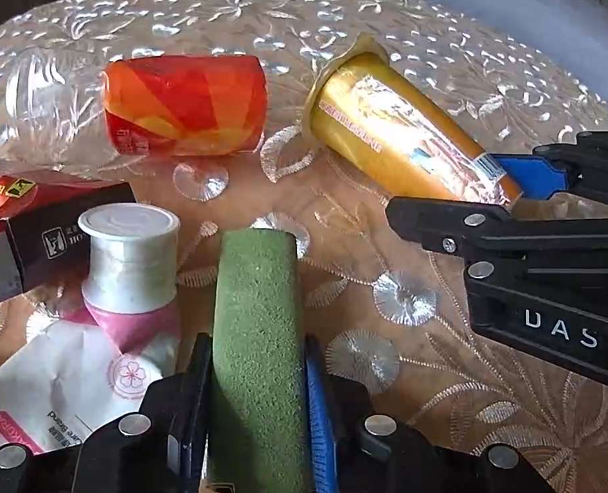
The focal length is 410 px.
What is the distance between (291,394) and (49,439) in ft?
0.234

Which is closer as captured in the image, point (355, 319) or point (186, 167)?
point (355, 319)

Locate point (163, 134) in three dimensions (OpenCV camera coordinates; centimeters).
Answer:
(-5.3, -4.4, 14.7)

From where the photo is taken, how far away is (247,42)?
10.87 inches

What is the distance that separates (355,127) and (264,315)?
0.083m

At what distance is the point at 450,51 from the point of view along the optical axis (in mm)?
316

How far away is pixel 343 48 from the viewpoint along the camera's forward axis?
0.939ft

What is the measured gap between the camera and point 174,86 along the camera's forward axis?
5.54 inches

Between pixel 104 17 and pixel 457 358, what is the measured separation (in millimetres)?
391

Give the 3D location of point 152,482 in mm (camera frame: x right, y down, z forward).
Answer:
(-27, 45, 64)

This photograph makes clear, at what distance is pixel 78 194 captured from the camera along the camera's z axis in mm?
111

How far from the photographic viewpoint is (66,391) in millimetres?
101

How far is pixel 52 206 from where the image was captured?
10.1cm

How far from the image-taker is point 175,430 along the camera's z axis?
0.242 feet

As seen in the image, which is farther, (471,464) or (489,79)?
(489,79)

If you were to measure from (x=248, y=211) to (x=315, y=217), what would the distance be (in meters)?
0.028

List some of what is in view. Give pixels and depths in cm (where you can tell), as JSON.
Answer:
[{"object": "small white-capped bottle", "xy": [132, 267], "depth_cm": 10.4}, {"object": "orange-red cup", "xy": [185, 114], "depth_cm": 14.6}, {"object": "clear plastic cup", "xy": [45, 94]}, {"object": "green block", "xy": [260, 373], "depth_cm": 9.7}, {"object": "dark red carton", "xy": [12, 220], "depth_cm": 9.1}]

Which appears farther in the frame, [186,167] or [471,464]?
[186,167]
